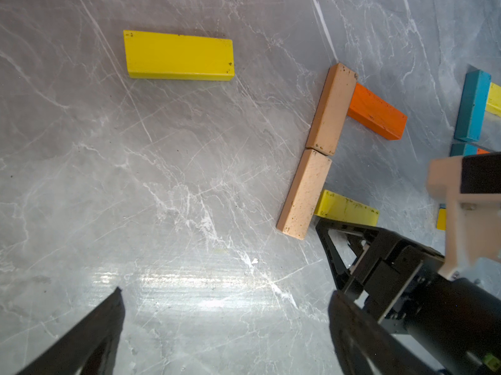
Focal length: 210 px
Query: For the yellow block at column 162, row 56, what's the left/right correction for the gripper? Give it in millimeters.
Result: 53 mm left
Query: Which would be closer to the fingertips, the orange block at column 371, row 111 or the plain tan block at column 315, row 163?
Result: The plain tan block
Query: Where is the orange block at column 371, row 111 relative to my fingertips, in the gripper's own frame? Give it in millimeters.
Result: 164 mm right, then 49 mm up, then 187 mm forward
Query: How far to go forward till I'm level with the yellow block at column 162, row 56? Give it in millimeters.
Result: ~136 mm
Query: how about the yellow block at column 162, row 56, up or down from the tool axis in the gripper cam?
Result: Up
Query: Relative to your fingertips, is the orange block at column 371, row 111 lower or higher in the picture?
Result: Higher
